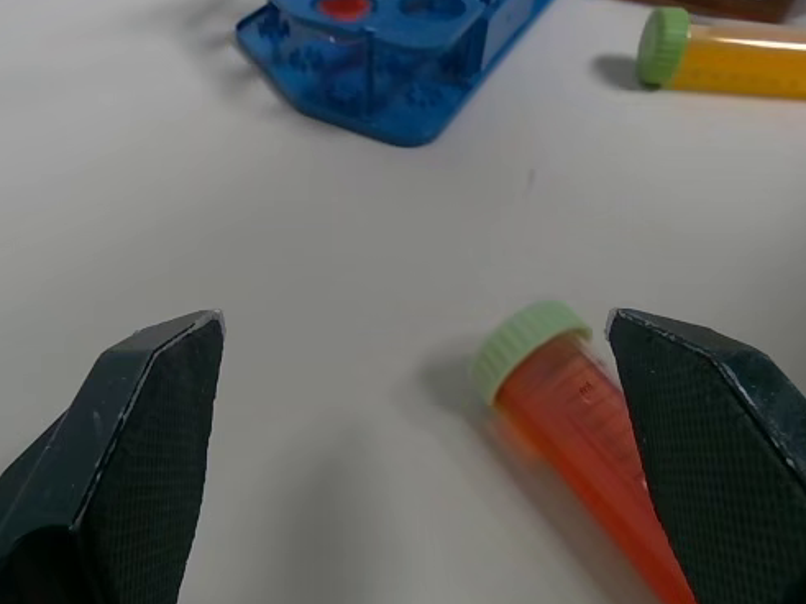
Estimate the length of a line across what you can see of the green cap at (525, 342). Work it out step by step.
Physical size ~ 3.1 cm
Edges: (473, 378), (572, 312)
Size in the image = sqrt((572 - 473)**2 + (378 - 312)**2) = 119 px
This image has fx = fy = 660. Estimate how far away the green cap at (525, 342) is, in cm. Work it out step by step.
Distance from the camera = focal length * physical size / size in the image = 660 * 3.1 / 119 = 17.2 cm
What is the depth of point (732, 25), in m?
0.294
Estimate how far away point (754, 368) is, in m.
0.072
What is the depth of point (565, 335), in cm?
16.8
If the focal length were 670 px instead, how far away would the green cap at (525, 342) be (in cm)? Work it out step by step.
Distance from the camera = focal length * physical size / size in the image = 670 * 3.1 / 119 = 17.5 cm
